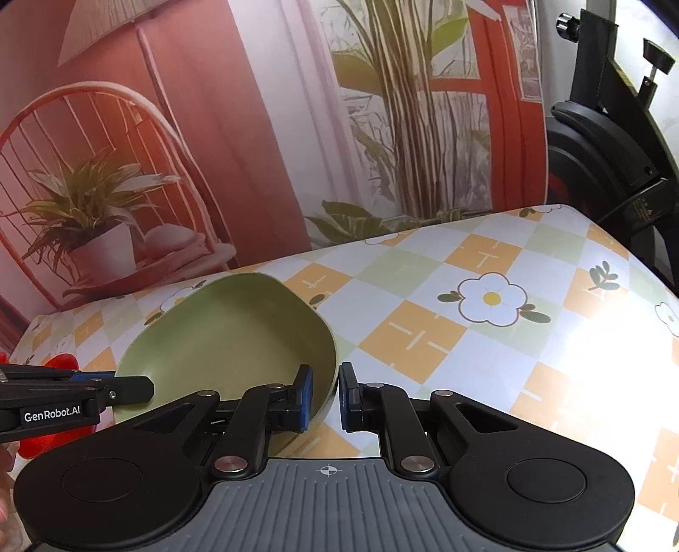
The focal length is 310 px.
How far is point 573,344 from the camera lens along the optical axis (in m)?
0.168

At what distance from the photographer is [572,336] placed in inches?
6.76

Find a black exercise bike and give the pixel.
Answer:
(607, 140)

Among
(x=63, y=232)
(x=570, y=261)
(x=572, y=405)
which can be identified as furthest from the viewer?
(x=63, y=232)

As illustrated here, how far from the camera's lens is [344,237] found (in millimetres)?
455

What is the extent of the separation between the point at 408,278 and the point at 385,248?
56mm

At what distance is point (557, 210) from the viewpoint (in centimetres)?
27.5

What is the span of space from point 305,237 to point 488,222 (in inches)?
10.18

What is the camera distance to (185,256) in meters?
0.460

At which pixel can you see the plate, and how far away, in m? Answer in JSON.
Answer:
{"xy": [229, 336], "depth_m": 0.199}

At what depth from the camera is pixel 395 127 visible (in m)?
0.359

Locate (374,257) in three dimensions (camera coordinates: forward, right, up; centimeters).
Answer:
(29.5, 4.7, 3.6)

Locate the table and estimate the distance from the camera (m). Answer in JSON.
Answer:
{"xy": [488, 357], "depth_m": 0.186}

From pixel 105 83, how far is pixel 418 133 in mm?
412

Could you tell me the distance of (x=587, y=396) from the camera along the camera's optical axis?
140mm

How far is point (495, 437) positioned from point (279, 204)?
1.349 feet

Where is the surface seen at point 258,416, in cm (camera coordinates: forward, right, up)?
(7.8, -1.7, -3.1)

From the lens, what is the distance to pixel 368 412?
3.72 inches

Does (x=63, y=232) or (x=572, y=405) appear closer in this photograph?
(x=572, y=405)

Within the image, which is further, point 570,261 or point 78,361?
point 78,361
